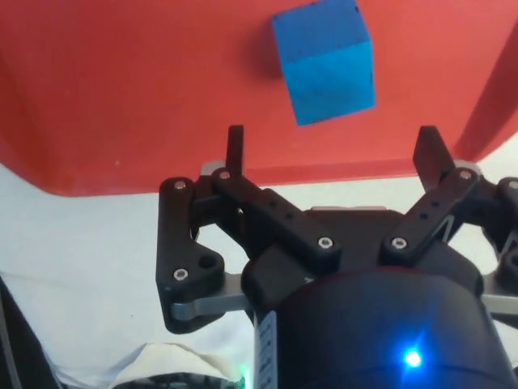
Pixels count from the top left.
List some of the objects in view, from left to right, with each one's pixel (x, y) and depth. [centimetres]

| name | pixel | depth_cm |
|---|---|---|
| red plastic tray | [97, 96] | 33.8 |
| blue cube | [324, 46] | 25.6 |

